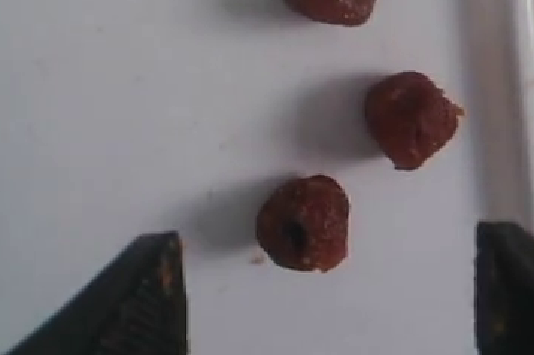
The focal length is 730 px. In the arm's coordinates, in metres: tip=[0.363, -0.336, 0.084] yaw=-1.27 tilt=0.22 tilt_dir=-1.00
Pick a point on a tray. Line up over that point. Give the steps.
Tray: at (79, 67)
Spot straight below the gripper: (252, 98)
Error right in the picture ≈ -0.047 m
Error up in the picture ≈ 0.011 m
Picture right, in the arm's axes = (cos(yaw), sin(yaw)) = (cos(-1.27), sin(-1.27)) = (0.296, -0.955)
Picture up, in the arm's axes = (-sin(yaw), cos(yaw)) = (0.955, 0.296)
Move = error right × picture right + error up × picture up = -0.047 × (0.296, -0.955) + 0.011 × (0.955, 0.296) = (-0.003, 0.048) m
Goal = tip + move = (0.363, -0.336) + (-0.003, 0.048) = (0.360, -0.288) m
Length of the move = √((-0.003)² + 0.048²) = 0.048 m
Lined up to begin with (within 0.02 m)? 0.048 ≥ 0.02, so no
